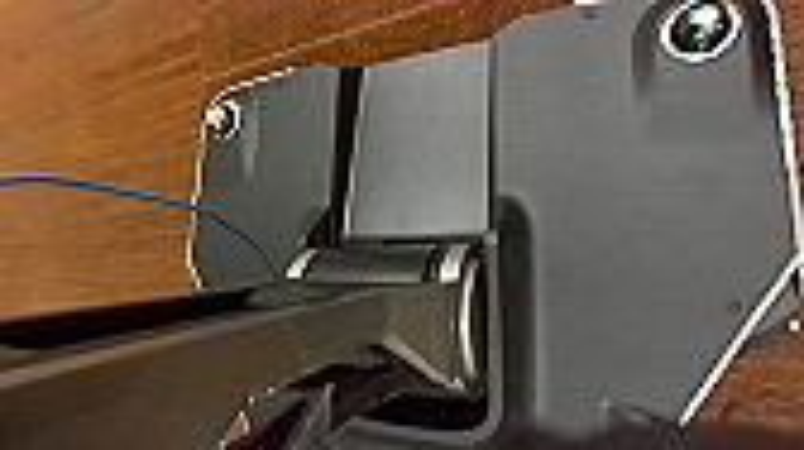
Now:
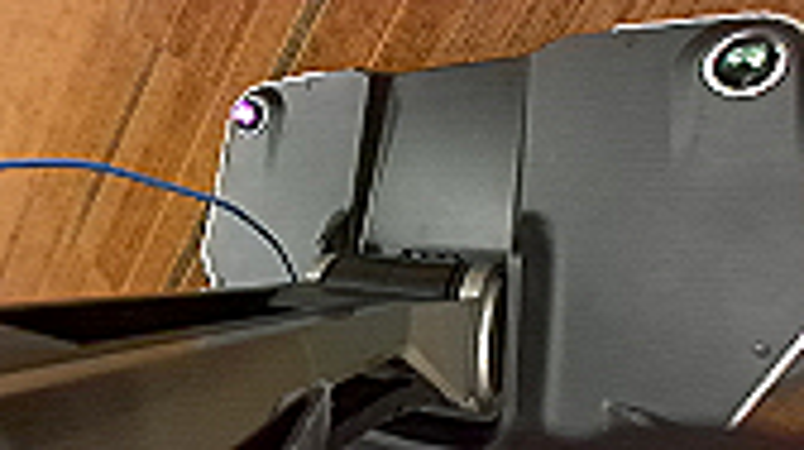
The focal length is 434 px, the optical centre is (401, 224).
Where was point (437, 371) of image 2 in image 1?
[419, 354]
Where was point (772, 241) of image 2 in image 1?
[740, 201]
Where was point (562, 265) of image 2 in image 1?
[539, 242]
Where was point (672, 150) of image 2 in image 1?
[637, 120]
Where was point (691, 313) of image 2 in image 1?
[667, 278]
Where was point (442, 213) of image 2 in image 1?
[420, 201]
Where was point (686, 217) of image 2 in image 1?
[656, 185]
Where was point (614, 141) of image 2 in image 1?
[581, 115]
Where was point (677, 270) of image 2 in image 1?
[650, 237]
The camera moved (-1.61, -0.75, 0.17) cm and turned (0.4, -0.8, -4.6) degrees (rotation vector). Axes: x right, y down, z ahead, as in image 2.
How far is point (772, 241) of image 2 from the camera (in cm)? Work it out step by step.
In image 1: (740, 201)
Lens distortion: small
Corrected for the turn = (740, 201) rotated by (-0.4, 0.8, 4.6) degrees = (750, 232)
Disparity in x = 750 - 772 = -22 px
Pixels from centre = 750 - 401 = 349 px
Depth = (focal length × move right - pixels from centre × move ahead) / disparity = (434 × (-1.61) - 349 × 0.17) / (-22) = (-698.74 - 59.33) / (-22) = -758.07 / (-22) = 34.5 cm
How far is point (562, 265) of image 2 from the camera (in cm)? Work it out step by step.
In image 1: (539, 242)
Lens distortion: small
Corrected for the turn = (539, 242) rotated by (-0.4, 0.8, 4.6) degrees = (544, 256)
Disparity in x = 544 - 562 = -18 px
Pixels from centre = 544 - 401 = 143 px
Depth = (focal length × move right - pixels from centre × move ahead) / disparity = (434 × (-1.61) - 143 × 0.17) / (-18) = (-698.74 - 24.31) / (-18) = -723.05 / (-18) = 40.2 cm
